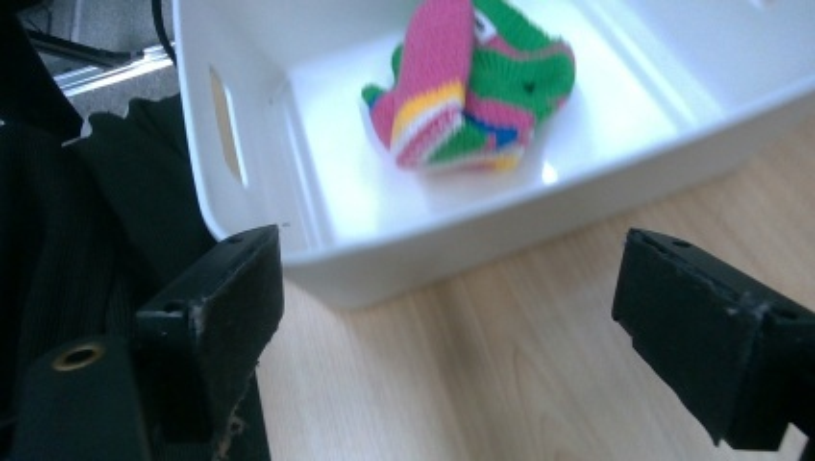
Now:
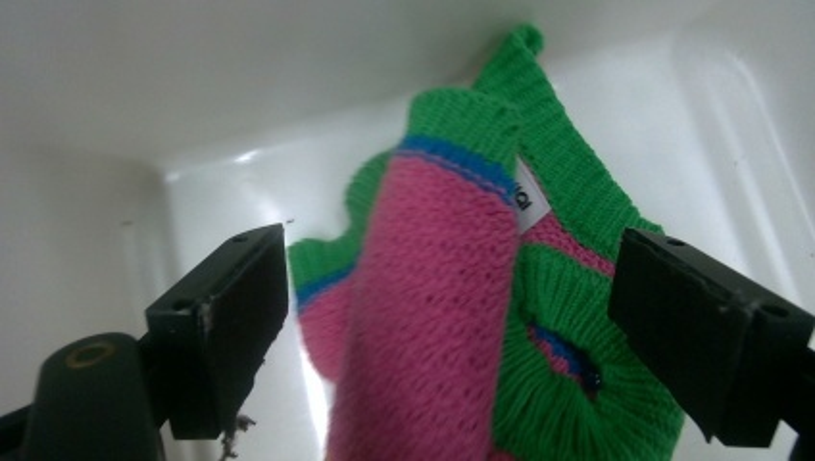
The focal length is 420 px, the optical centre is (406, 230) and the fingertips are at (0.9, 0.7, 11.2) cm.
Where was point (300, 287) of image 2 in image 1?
[370, 100]
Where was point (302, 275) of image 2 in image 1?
[370, 97]
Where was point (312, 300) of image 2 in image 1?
[378, 102]
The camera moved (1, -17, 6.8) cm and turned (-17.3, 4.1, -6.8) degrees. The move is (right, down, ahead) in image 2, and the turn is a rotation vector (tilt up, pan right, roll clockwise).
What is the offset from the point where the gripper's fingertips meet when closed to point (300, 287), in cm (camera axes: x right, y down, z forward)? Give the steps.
In image 1: (370, 100)
Lens distortion: small
Corrected for the turn = (370, 100) rotated by (17.3, -4.1, 6.8) degrees = (358, -66)
Parallax in y = -66 - 287 = -353 px
Pixels from centre = -66 - 230 = -296 px
Depth = (focal length × move down - pixels from centre × move ahead) / parallax = (420 × (-17) - (-296) × 6.8) / (-353) = (-7140 - (-2012.8)) / (-353) = -5127.2 / (-353) = 14.5 cm
Right of the camera = (x - centre x) × depth / focal length = (300 - 406) × 14.5 / 420 = -3.7 cm
Down from the camera = (y - centre y) × depth / focal length = (287 - 230) × 14.5 / 420 = 2.0 cm
Offset = (right, down, depth) - fingertips = (-3.7, 2.0, 14.5) - (0.9, 0.7, 11.2) = (-4.6, 1.3, 3.3) cm
Between the fingers? no
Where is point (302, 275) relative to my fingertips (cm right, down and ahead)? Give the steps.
In image 1: (370, 97)
Lens distortion: small
Corrected for the turn = (370, 97) rotated by (17.3, -4.1, 6.8) degrees = (358, -71)
Parallax in y = -71 - 275 = -346 px
Pixels from centre = -71 - 230 = -301 px
Depth = (focal length × move down - pixels from centre × move ahead) / parallax = (420 × (-17) - (-301) × 6.8) / (-346) = (-7140 - (-2046.8)) / (-346) = -5093.2 / (-346) = 14.7 cm
Right of the camera = (x - centre x) × depth / focal length = (302 - 406) × 14.7 / 420 = -3.6 cm
Down from the camera = (y - centre y) × depth / focal length = (275 - 230) × 14.7 / 420 = 1.6 cm
Offset = (right, down, depth) - fingertips = (-3.6, 1.6, 14.7) - (0.9, 0.7, 11.2) = (-4.5, 0.9, 3.5) cm
Between the fingers? no
